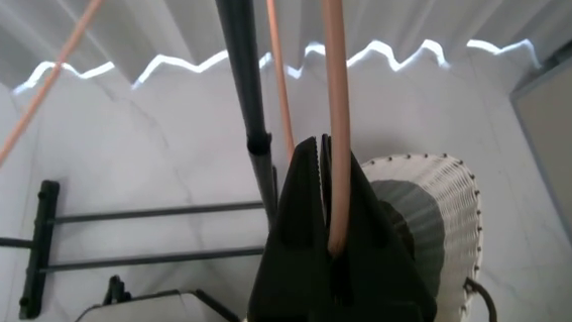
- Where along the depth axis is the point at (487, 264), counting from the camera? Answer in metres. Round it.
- 1.01 metres or so.
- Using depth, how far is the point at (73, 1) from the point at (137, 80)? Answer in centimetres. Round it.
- ~34 centimetres
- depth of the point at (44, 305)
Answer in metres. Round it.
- Depth: 0.97 metres.
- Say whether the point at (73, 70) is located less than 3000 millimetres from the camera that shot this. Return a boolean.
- true
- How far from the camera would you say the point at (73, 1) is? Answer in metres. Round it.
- Close to 0.86 metres.
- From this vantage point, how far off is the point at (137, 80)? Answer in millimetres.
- Maybe 1168 millimetres.
